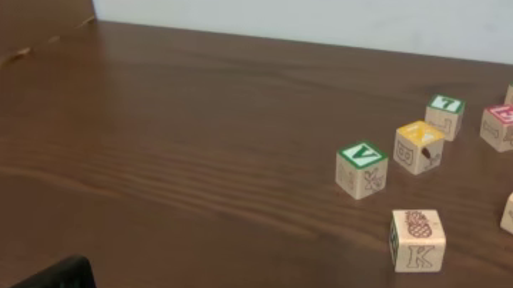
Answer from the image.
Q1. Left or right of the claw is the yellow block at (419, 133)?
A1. Right, no doubt.

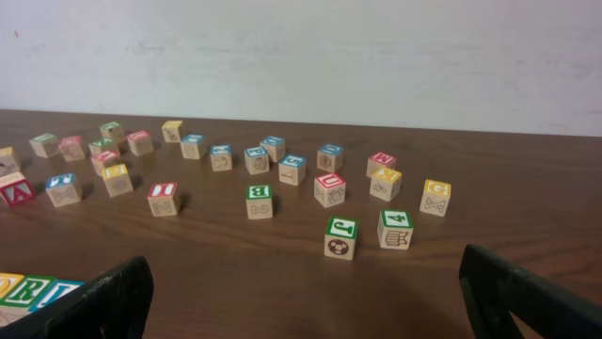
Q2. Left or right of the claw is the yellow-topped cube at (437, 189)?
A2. Right, no doubt.

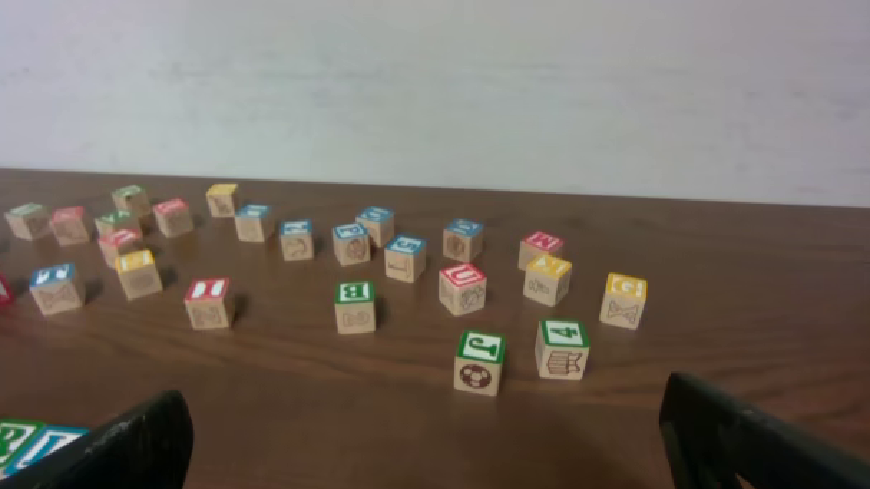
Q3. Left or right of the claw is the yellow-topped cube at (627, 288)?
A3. Right, no doubt.

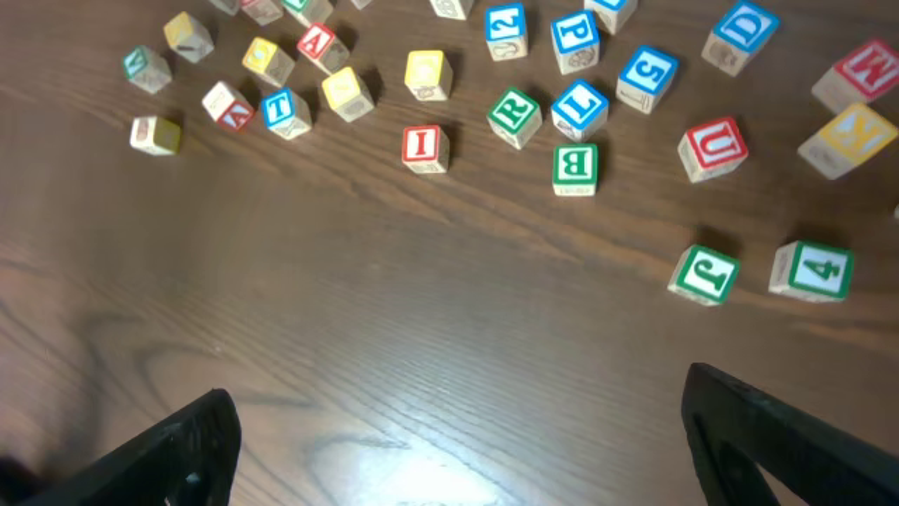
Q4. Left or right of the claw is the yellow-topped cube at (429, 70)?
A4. Left, no doubt.

